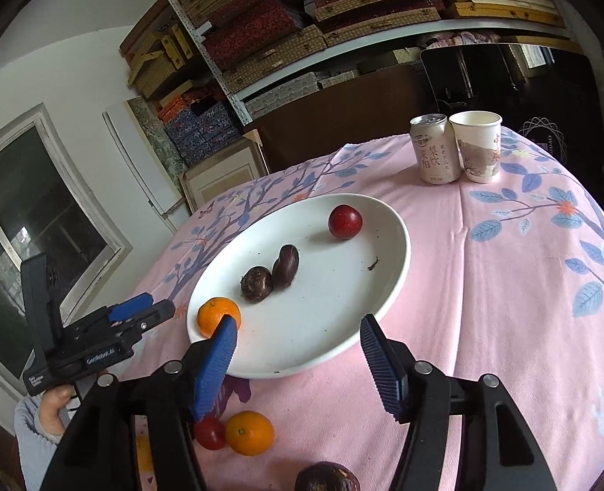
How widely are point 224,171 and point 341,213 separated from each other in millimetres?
1195

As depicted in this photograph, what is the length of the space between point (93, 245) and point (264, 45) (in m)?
1.429

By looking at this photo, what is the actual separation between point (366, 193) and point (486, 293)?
243 millimetres

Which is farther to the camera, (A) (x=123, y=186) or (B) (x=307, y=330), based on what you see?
(A) (x=123, y=186)

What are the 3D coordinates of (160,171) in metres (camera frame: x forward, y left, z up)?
(1.363, 0.910, 0.489)

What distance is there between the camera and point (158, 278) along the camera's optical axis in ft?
1.535

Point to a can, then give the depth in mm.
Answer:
(434, 149), 268 mm

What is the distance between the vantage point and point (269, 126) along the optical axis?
1.134 meters

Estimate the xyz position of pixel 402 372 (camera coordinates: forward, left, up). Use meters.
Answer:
(0.070, -0.034, -0.042)

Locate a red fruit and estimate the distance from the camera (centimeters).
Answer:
[209,433], 14.5 centimeters

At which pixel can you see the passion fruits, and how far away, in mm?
[256,284], 257 mm

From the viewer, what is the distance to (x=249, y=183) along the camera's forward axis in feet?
2.174

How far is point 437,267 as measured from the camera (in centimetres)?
20.4

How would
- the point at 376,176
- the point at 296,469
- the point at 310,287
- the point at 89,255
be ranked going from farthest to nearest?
1. the point at 89,255
2. the point at 376,176
3. the point at 310,287
4. the point at 296,469

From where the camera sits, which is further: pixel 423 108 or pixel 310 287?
pixel 423 108

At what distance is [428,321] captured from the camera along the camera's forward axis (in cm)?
17.0

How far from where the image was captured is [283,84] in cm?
101.6

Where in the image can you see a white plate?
(378,304)

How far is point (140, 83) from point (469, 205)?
6.071ft

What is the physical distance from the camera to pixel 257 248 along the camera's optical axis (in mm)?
355

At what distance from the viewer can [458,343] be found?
142 millimetres
